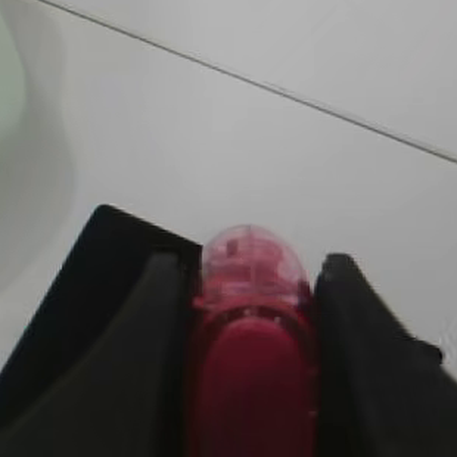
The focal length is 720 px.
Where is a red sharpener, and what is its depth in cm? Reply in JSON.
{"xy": [248, 389], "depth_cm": 9.8}
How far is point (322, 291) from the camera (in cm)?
10.2
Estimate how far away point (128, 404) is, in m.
0.076
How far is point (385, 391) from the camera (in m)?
0.078
